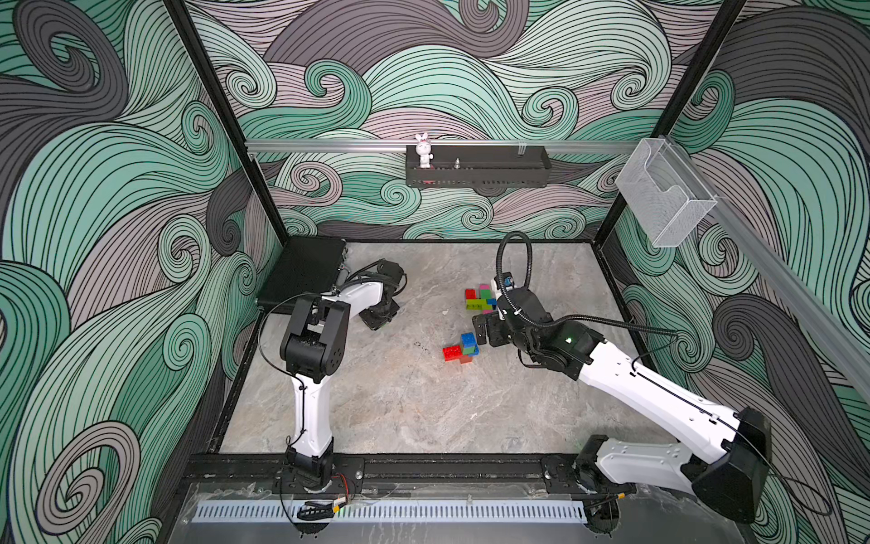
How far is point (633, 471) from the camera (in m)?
0.563
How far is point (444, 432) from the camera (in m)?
0.814
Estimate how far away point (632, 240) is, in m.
1.090
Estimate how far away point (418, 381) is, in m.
0.896
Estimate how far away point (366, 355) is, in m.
0.944
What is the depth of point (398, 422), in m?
0.826
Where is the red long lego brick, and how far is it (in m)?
(452, 352), 0.886 m
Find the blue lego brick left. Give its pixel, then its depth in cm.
(468, 338), 85.0 cm
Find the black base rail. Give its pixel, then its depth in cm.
(519, 473), 76.4 cm
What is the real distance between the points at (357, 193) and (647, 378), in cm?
96.0
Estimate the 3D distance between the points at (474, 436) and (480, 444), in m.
0.023
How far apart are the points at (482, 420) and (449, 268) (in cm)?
51.2
